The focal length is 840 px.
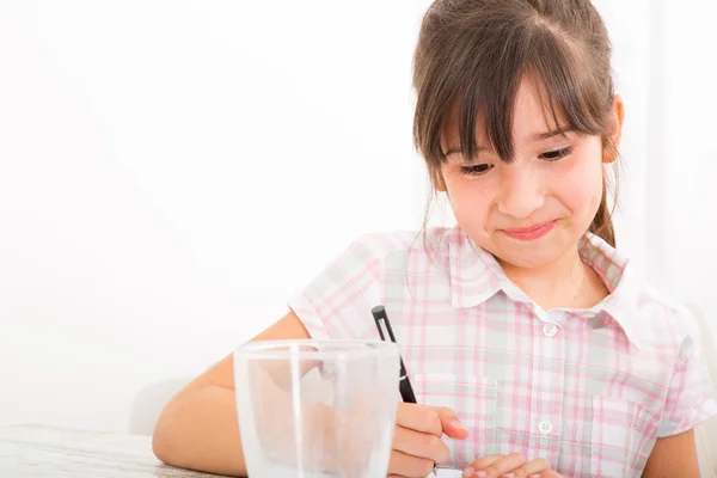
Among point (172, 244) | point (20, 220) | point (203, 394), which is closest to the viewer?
point (203, 394)

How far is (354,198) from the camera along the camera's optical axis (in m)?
1.50

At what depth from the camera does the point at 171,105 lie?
3.67 ft

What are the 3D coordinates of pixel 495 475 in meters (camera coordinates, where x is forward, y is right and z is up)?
(0.67, 0.11, -0.19)

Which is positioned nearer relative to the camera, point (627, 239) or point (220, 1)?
point (220, 1)

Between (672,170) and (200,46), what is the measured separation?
832mm

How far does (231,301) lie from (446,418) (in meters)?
0.71

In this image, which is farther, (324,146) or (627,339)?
(324,146)

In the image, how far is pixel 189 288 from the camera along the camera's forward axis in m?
1.16

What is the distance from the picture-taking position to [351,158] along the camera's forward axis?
4.91 feet

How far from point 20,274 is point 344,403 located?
0.67m

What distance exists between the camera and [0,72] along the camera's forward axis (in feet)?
3.07

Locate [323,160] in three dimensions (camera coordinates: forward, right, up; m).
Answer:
(1.42, -0.06, 0.13)

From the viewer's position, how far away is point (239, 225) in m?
1.25

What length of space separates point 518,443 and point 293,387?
0.57 meters

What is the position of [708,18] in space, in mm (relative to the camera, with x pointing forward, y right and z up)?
(1428, 593, 374)

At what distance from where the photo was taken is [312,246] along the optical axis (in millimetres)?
1400

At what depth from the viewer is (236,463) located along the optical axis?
68 cm

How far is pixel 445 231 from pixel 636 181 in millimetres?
612

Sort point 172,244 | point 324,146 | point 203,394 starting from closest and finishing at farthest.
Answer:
point 203,394 < point 172,244 < point 324,146

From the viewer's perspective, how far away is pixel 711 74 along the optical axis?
4.67ft

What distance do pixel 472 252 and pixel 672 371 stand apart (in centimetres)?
25
